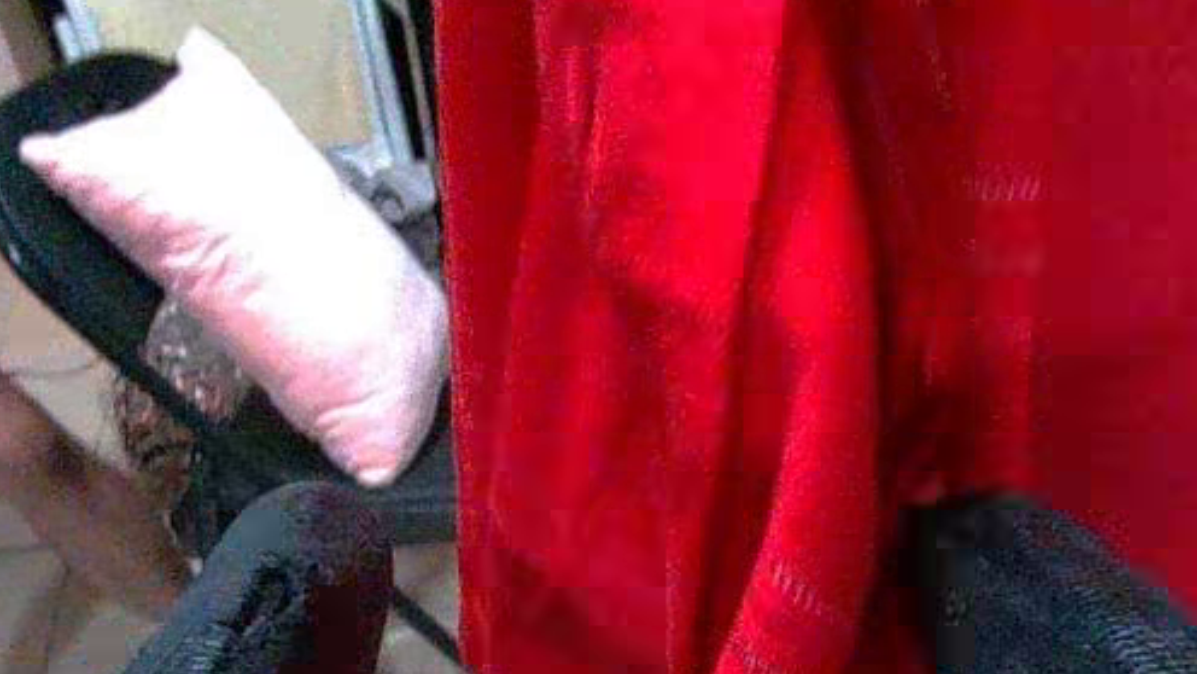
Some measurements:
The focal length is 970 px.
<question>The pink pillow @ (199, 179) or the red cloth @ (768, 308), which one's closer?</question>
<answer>the red cloth</answer>
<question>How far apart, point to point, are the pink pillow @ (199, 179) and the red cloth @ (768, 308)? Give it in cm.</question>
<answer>78.8 centimeters</answer>
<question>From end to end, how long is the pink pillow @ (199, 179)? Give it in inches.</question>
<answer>13.6 inches</answer>
